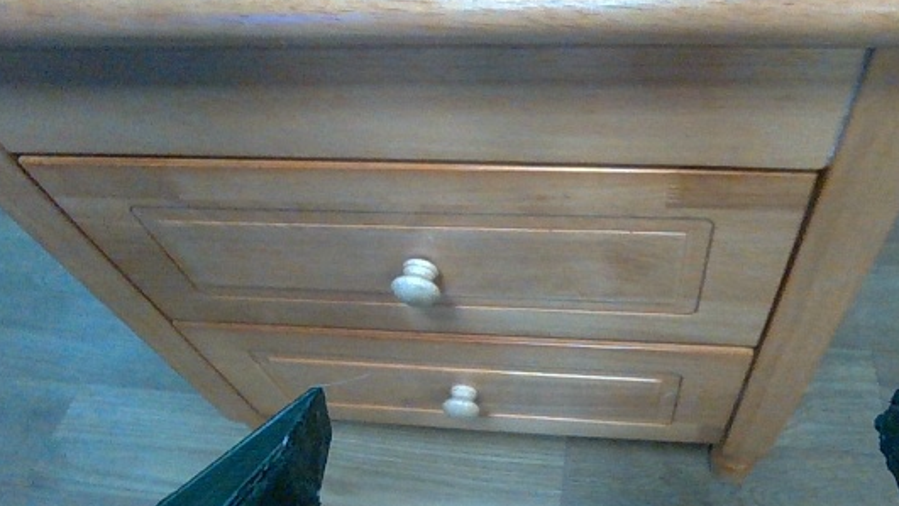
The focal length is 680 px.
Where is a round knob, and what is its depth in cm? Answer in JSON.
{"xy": [413, 288], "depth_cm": 32.8}
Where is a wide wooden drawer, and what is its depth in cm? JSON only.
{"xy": [715, 107], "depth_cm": 24.4}
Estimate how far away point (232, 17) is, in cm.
21.7
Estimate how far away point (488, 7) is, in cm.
20.7
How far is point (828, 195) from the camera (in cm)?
27.5
